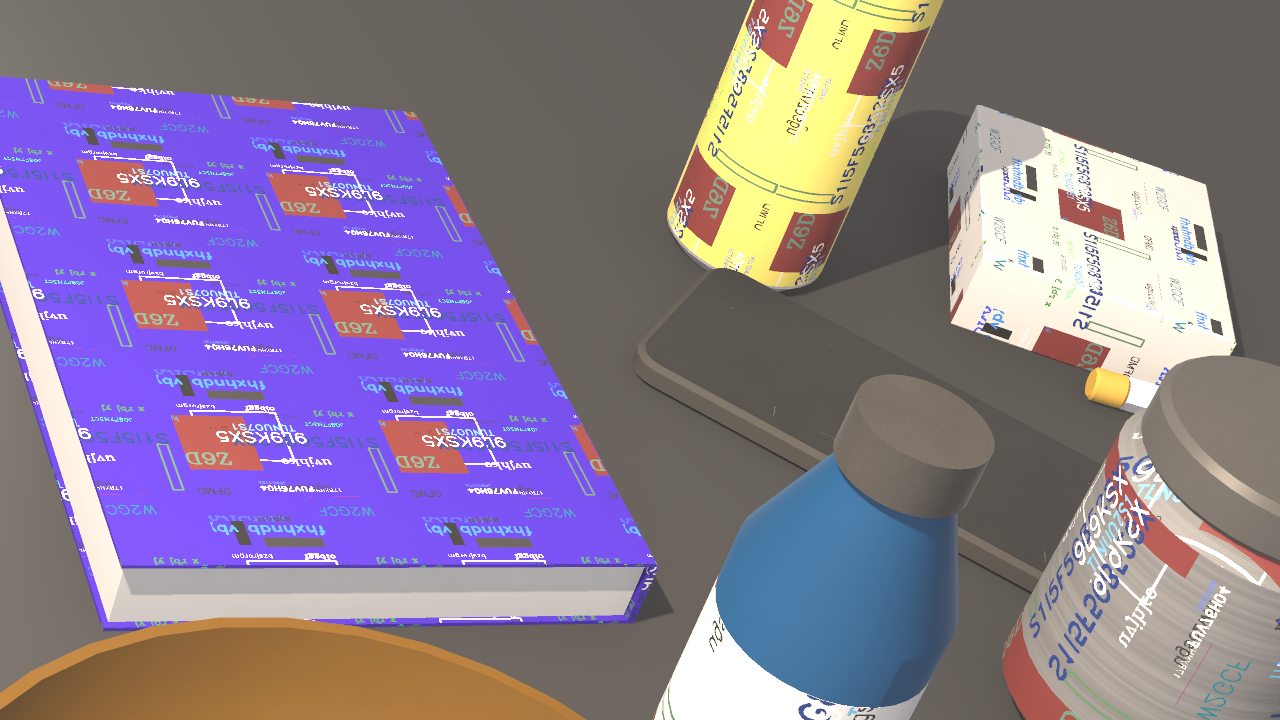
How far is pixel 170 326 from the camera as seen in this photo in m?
0.68

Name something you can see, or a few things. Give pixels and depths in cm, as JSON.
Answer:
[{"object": "book", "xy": [290, 372], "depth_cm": 68.4}, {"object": "box", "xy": [1082, 252], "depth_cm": 86.7}]

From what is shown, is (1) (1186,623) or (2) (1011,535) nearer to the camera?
(1) (1186,623)

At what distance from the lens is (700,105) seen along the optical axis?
924mm

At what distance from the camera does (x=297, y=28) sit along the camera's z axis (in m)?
0.87

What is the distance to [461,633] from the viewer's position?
25.83 inches

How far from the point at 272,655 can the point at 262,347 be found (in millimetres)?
144

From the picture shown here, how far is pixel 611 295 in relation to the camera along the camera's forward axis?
2.641ft

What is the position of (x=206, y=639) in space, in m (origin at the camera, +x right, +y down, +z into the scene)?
(-0.090, 0.058, 0.552)

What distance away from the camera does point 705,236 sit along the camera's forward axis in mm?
827

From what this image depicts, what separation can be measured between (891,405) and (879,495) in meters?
0.02

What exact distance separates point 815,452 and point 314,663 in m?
0.23

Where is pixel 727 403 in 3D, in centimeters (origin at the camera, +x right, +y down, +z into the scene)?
(2.5, 1.2, 76.4)

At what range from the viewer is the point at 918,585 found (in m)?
0.54

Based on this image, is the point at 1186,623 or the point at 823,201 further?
the point at 823,201

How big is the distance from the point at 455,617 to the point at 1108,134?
449mm

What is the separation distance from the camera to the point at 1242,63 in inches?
44.01
